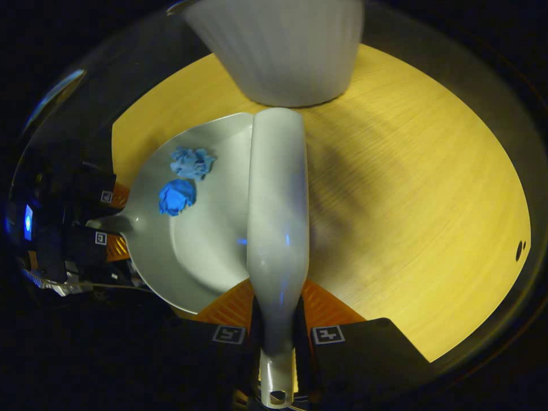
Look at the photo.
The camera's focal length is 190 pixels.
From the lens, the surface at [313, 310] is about 8.9 centimetres away.
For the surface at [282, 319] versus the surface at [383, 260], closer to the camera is the surface at [282, 319].
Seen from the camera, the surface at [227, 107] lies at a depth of 24.7 centimetres.
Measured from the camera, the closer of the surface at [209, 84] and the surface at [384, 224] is the surface at [384, 224].
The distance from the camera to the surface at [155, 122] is 28.2 centimetres.
